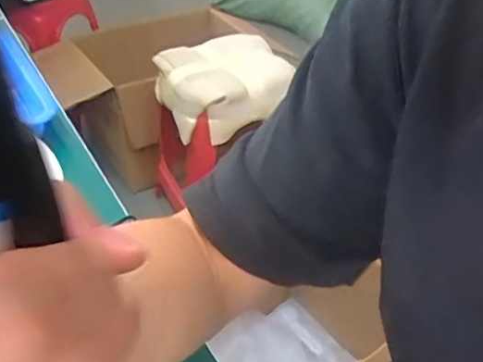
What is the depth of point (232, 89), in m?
1.349
